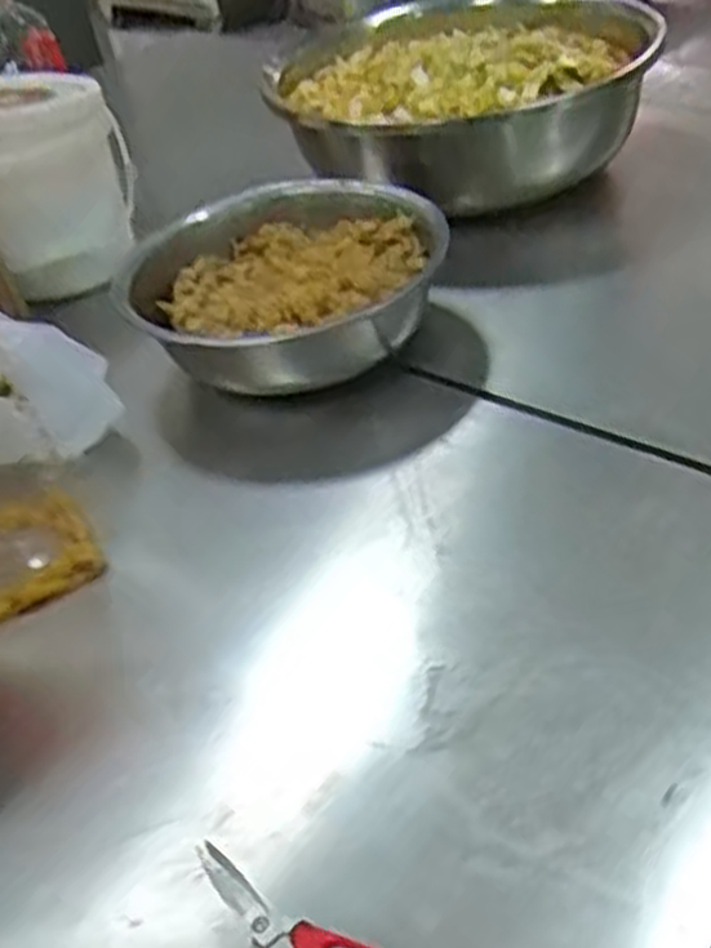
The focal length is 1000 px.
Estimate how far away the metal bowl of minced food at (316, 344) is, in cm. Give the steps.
Endpoints: (126, 319), (443, 214)
Physical span ≈ 36.3 cm
Span in pixels = √((443 - 126)² + (319 - 214)²) = 334 px
Distance from the camera = focal length × physical span / span in pixels = 1000 × 36.3 / 334 = 108.7 cm
